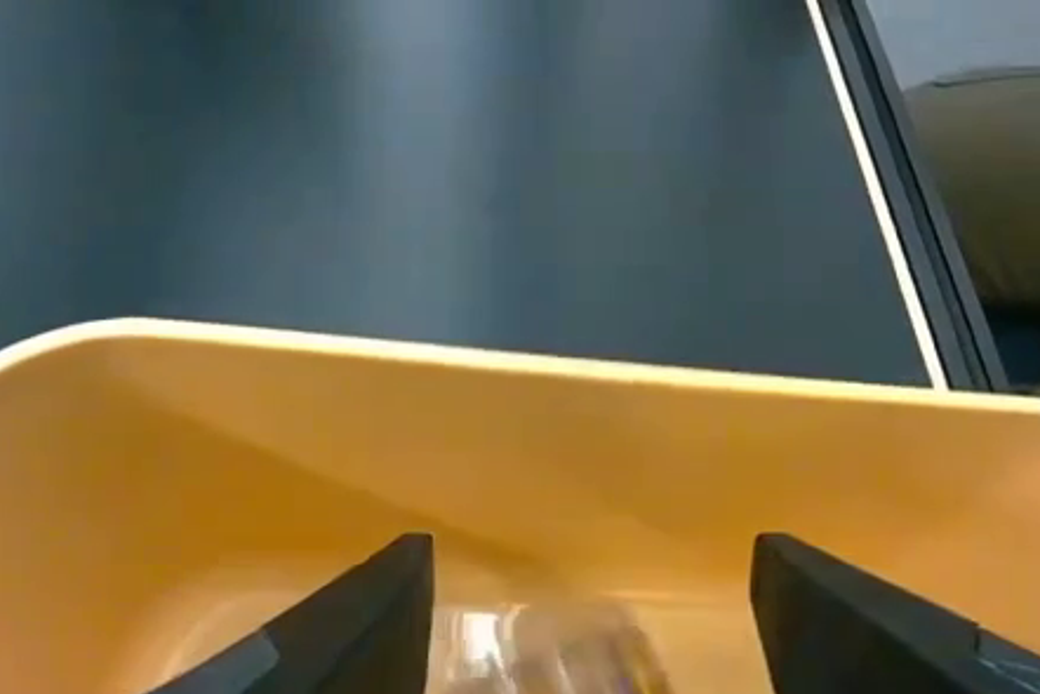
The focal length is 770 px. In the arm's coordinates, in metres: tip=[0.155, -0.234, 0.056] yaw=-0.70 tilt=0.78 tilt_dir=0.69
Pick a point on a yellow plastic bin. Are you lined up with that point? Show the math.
Yellow plastic bin: pixel (471, 436)
Spot straight below the gripper: (521, 637)
Error right in the picture ≈ -0.018 m
Error up in the picture ≈ 0.024 m
Picture right, in the arm's axes = (cos(yaw), sin(yaw)) = (cos(-0.70), sin(-0.70)) = (0.765, -0.644)
Picture up, in the arm's axes = (-sin(yaw), cos(yaw)) = (0.644, 0.765)
Move = error right · picture right + error up · picture up = -0.018 · (0.765, -0.644) + 0.024 · (0.644, 0.765) = (0.002, 0.030) m
Target = tip + move = (0.155, -0.234) + (0.002, 0.030) = (0.157, -0.204) m
Distance to move = √(0.002² + 0.030²) = 0.030 m
Lined up (within 0.02 m)? 0.030 ≥ 0.02, so no
